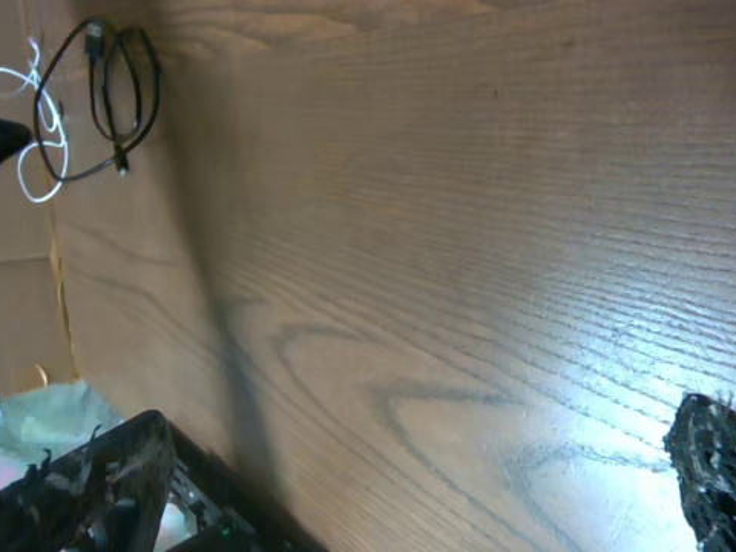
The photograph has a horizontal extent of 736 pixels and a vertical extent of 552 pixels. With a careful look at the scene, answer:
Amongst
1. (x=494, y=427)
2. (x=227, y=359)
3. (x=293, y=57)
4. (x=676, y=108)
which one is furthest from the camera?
(x=227, y=359)

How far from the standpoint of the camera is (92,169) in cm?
63.0

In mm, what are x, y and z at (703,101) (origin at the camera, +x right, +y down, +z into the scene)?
(118, -61, 164)

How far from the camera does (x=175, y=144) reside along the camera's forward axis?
0.461m

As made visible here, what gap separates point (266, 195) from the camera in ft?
1.211

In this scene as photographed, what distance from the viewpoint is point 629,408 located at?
202 millimetres

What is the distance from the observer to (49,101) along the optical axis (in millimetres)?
697

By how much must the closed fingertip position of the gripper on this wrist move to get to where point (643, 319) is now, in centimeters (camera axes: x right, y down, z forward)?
(10.3, -1.7, 9.7)

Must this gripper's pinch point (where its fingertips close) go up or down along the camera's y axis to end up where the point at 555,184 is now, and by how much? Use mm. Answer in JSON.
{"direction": "up", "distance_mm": 74}

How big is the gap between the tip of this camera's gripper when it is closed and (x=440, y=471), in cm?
21.3

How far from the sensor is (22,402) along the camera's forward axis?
0.836 m

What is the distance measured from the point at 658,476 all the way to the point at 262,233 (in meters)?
0.294

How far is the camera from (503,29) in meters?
0.214

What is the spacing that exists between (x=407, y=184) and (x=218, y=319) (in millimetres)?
258

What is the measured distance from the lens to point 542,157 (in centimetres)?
21.1

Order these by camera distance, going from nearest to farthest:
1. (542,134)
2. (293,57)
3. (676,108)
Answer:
(676,108) < (542,134) < (293,57)

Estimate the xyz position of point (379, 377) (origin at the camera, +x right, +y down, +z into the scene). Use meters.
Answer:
(0.008, 0.064, 0.314)

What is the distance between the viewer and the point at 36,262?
794mm

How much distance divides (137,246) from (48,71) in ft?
1.040

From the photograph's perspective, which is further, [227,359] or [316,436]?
[227,359]

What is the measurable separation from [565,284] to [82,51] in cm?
61.5

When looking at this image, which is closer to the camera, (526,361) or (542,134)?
(542,134)

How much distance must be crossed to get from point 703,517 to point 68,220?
0.826m

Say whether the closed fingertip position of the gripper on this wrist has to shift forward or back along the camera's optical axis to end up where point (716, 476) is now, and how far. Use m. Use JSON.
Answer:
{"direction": "back", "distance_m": 0.023}

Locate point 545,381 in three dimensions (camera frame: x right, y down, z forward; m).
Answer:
(0.084, 0.050, 0.229)

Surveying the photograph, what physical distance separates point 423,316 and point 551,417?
0.282 feet

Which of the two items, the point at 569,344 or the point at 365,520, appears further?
the point at 365,520
